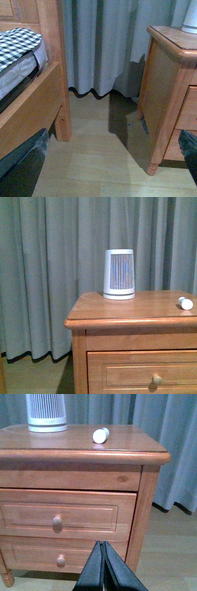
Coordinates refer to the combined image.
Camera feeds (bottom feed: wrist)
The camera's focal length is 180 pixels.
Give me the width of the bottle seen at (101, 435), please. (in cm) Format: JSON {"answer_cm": 3.1}
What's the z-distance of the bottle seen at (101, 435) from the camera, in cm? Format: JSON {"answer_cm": 40.7}
